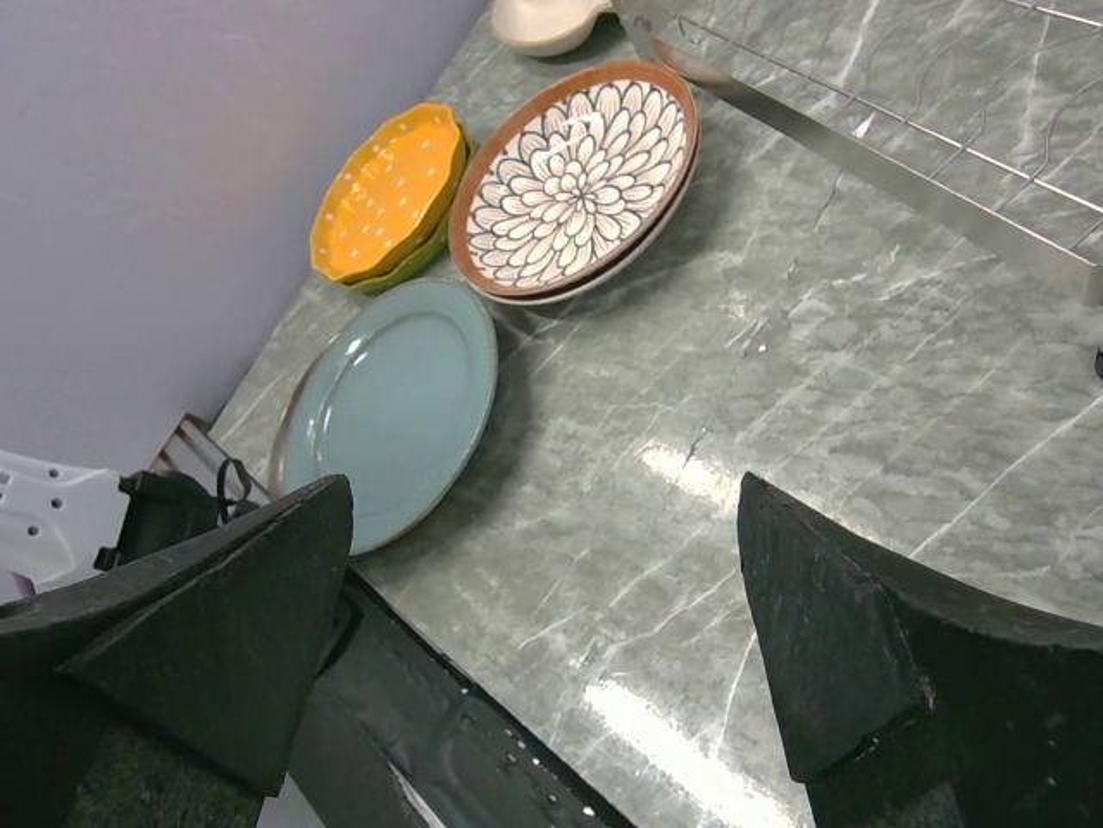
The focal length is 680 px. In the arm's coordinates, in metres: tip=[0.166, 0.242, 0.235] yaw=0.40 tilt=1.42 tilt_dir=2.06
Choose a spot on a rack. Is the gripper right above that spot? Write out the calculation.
Rack: pixel (962, 104)
Spot straight below the gripper: (816, 654)
Error right in the image ≈ 0.140 m
Error up in the image ≈ 0.298 m
Image right, in the arm's axes = (cos(yaw), sin(yaw)) = (cos(0.40), sin(0.40)) = (0.921, 0.389)
Image up, in the arm's axes = (-sin(yaw), cos(yaw)) = (-0.389, 0.921)
Move = error right × image right + error up × image up = 0.140 × (0.921, 0.389) + 0.298 × (-0.389, 0.921) = (0.013, 0.329) m
Target = tip + move = (0.166, 0.242) + (0.013, 0.329) = (0.179, 0.571) m
Length of the move = √(0.013² + 0.329²) = 0.329 m
Lined up (within 0.02 m)? 0.329 ≥ 0.02, so no
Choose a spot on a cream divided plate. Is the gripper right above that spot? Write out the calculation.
Cream divided plate: pixel (583, 168)
Spot straight below the gripper: (816, 654)
Error right in the image ≈ -0.104 m
Error up in the image ≈ 0.365 m
Image right, in the arm's axes = (cos(yaw), sin(yaw)) = (cos(0.40), sin(0.40)) = (0.921, 0.389)
Image up, in the arm's axes = (-sin(yaw), cos(yaw)) = (-0.389, 0.921)
Move = error right × image right + error up × image up = -0.104 × (0.921, 0.389) + 0.365 × (-0.389, 0.921) = (-0.238, 0.296) m
Target = tip + move = (0.166, 0.242) + (-0.238, 0.296) = (-0.072, 0.538) m
Length of the move = √((-0.238)² + 0.296²) = 0.380 m
Lined up (within 0.02 m)? 0.380 ≥ 0.02, so no
